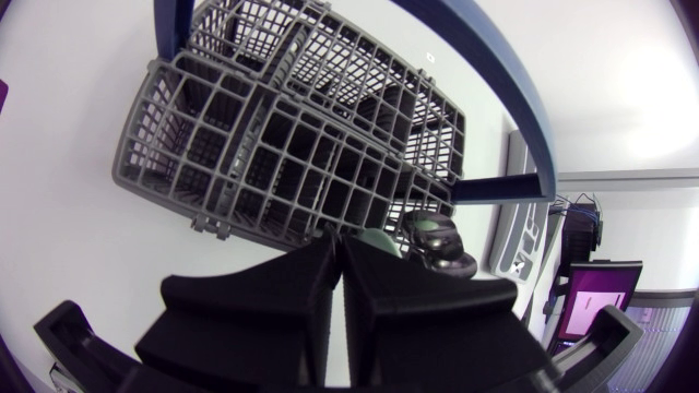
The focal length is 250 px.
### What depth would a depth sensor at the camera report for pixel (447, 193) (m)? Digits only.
0.178

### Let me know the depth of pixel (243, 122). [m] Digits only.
0.115

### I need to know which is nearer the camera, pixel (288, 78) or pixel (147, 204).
pixel (288, 78)

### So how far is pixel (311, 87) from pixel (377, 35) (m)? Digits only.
0.249

